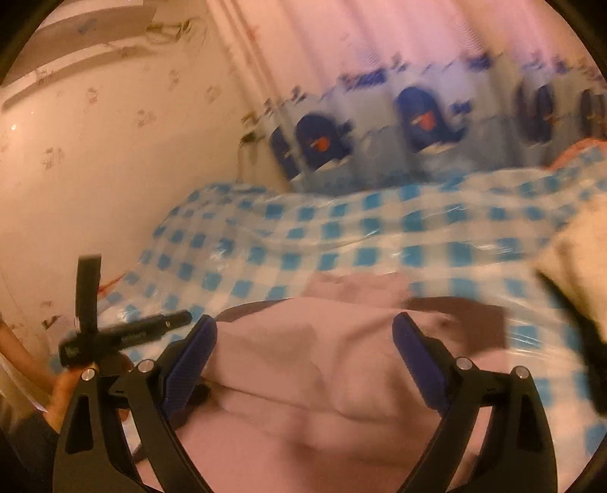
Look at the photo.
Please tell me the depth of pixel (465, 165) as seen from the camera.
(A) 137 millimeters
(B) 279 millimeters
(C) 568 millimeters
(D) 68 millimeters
(C) 568 millimeters
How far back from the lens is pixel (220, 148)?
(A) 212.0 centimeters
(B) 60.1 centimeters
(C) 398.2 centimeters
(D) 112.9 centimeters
(D) 112.9 centimeters
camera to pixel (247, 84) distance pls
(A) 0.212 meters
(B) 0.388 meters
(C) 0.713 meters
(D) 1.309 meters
(C) 0.713 meters
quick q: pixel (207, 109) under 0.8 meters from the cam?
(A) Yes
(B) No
(B) No
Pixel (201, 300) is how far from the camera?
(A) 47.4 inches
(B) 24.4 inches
(B) 24.4 inches
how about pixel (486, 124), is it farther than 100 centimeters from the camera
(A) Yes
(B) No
(B) No
